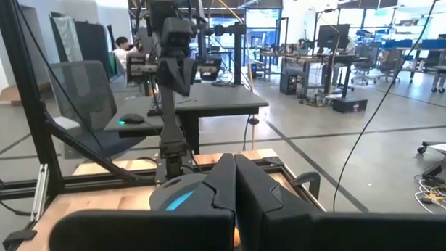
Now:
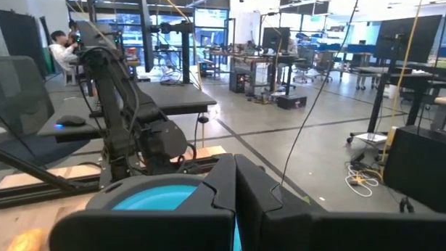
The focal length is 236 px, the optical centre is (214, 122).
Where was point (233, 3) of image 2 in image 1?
[287, 2]
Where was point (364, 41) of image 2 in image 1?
[445, 35]
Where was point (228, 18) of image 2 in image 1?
[280, 17]
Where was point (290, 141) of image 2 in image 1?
[347, 148]
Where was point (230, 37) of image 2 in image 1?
[282, 37]
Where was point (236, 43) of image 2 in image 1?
[288, 43]
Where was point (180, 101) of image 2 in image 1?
[231, 102]
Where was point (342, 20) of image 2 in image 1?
[416, 12]
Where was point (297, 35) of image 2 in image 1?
[358, 32]
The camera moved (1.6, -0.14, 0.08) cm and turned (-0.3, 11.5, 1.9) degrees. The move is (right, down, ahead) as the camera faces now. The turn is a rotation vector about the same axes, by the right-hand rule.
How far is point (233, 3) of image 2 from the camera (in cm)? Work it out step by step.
Same point in image 1: (287, 2)
Lens distortion: small
With the camera's turn undone = (287, 2) rotated by (0.3, -11.5, -1.9) degrees = (234, 4)
Shift in x = 234 − 233 = 1 px, too small to triangulate
Estimated depth ≈ 544.9 cm
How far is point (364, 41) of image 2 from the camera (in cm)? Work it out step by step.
Same point in image 1: (445, 35)
Lens distortion: small
With the camera's turn undone = (445, 35) rotated by (0.3, -11.5, -1.9) degrees = (364, 41)
Shift in x = 364 − 364 = 0 px, too small to triangulate
Estimated depth ≈ 501.8 cm
